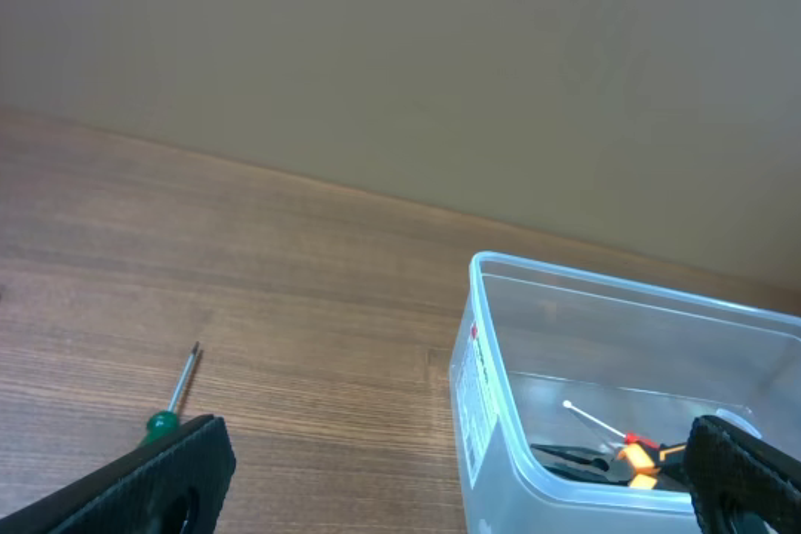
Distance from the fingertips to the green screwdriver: 229 mm.
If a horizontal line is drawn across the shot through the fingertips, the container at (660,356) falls above it.
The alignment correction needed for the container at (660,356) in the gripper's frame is 164 mm right and 168 mm down.
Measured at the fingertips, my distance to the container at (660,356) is 347 mm.
